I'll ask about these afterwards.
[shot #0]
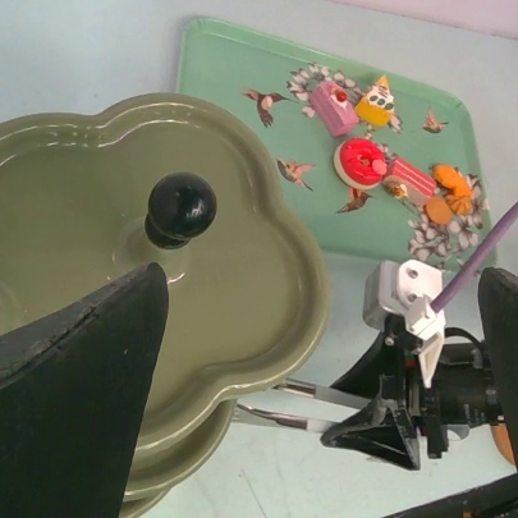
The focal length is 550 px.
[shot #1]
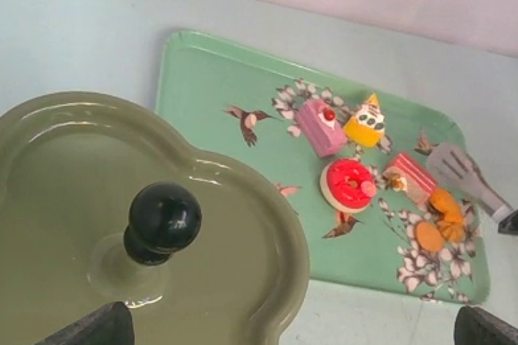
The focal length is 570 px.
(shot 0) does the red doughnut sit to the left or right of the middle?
Right.

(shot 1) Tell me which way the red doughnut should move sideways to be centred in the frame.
Left.

